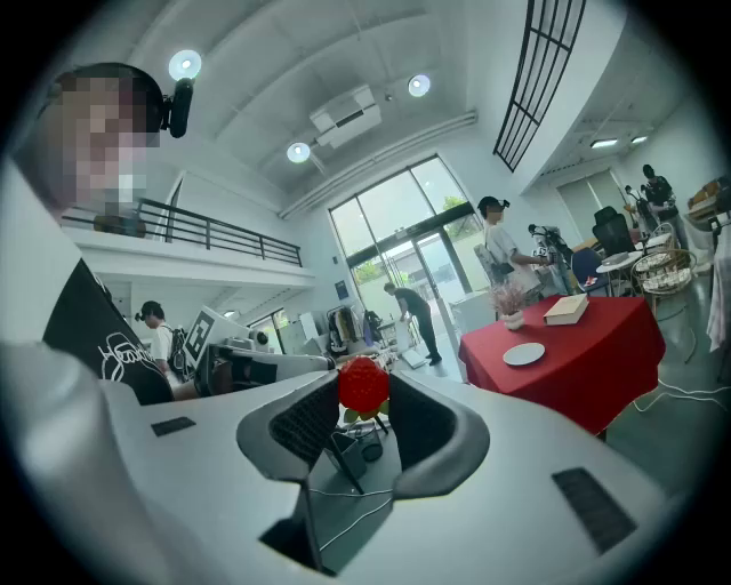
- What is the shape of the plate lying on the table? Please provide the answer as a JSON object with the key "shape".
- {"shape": "round"}
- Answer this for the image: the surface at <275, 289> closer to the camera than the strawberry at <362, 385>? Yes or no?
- No.
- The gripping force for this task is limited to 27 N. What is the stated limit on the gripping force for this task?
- 27 N
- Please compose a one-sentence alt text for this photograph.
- A gripper holds a red object in a bright, high-ceilinged room where several people are working.
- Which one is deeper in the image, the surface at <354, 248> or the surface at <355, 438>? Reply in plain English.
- Farther: the surface at <354, 248>
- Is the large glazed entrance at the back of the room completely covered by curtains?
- No, the glass is uncovered and the outdoors is visible through it.
